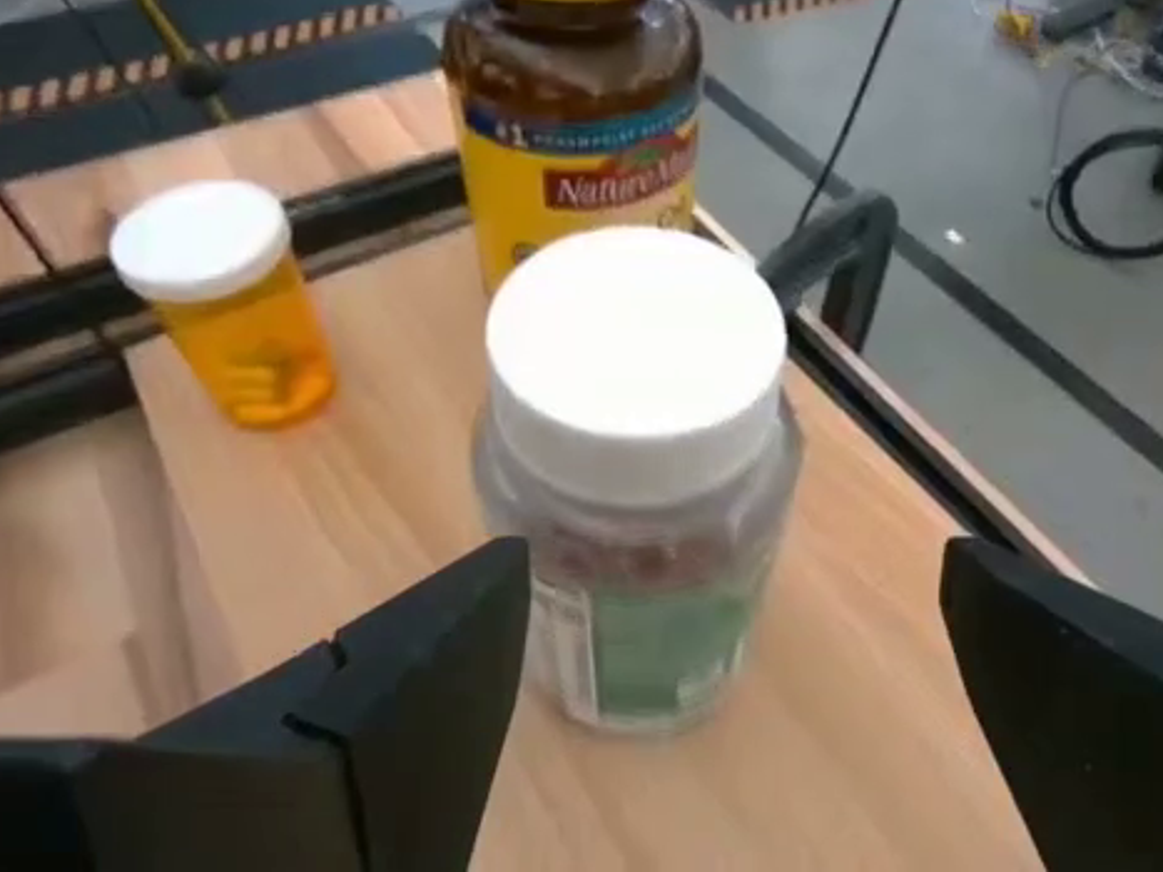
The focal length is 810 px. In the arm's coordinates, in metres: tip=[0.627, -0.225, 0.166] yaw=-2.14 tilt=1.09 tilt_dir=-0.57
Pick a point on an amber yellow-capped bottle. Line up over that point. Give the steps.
Amber yellow-capped bottle: at (571, 113)
Where the gripper would land: (709, 815)
Gap right in the image ≈ -0.036 m
Gap up in the image ≈ 0.137 m
Image right, in the arm's axes = (cos(yaw), sin(yaw)) = (cos(-2.14), sin(-2.14)) = (-0.539, -0.842)
Image up, in the arm's axes = (-sin(yaw), cos(yaw)) = (0.842, -0.539)
Move = gap right × image right + gap up × image up = -0.036 × (-0.539, -0.842) + 0.137 × (0.842, -0.539) = (0.135, -0.044) m
New position = tip + move = (0.627, -0.225) + (0.135, -0.044) = (0.762, -0.269) m
Length of the move = √(0.135² + (-0.044)²) = 0.142 m
Lined up already (within 0.02 m)? 0.142 ≥ 0.02, so no
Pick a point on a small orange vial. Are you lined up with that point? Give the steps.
Small orange vial: at (235, 300)
Where the gripper would land: (709, 815)
Gap right in the image ≈ -0.130 m
Gap up in the image ≈ 0.114 m
Image right, in the arm's axes = (cos(yaw), sin(yaw)) = (cos(-2.14), sin(-2.14)) = (-0.539, -0.842)
Image up, in the arm's axes = (-sin(yaw), cos(yaw)) = (0.842, -0.539)
Move = gap right × image right + gap up × image up = -0.130 × (-0.539, -0.842) + 0.114 × (0.842, -0.539) = (0.166, 0.048) m
New position = tip + move = (0.627, -0.225) + (0.166, 0.048) = (0.793, -0.177) m
Length of the move = √(0.166² + 0.048²) = 0.173 m
Lined up (within 0.02 m)? 0.173 ≥ 0.02, so no
